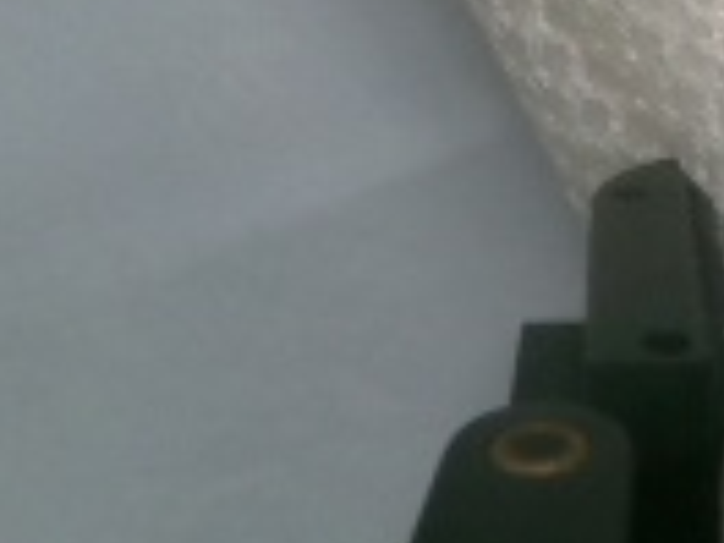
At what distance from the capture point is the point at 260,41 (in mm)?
140

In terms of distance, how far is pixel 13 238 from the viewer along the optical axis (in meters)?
0.135

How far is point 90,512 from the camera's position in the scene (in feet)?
0.419

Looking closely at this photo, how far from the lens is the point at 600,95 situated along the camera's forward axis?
10.6 cm

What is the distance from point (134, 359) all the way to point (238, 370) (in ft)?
0.035

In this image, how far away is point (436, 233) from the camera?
134 millimetres

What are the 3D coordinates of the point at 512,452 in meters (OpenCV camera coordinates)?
(0.009, 0.011, 0.070)

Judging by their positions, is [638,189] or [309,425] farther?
[309,425]

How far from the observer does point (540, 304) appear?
0.129 metres

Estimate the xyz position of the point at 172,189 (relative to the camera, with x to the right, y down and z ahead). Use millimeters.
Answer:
(-20, -9, 136)

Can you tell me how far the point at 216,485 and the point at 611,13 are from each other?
0.062m

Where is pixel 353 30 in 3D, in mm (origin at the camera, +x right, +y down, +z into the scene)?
(-1, -28, 141)

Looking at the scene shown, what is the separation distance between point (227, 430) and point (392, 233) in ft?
0.088

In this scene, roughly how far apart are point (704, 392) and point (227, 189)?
74 millimetres

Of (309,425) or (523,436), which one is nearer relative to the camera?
(523,436)

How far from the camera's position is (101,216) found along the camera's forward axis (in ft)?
0.445

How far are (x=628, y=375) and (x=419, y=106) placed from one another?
0.070 metres

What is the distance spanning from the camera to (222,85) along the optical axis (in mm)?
139

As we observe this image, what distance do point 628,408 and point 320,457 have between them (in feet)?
0.190

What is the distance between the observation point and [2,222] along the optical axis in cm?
13.6
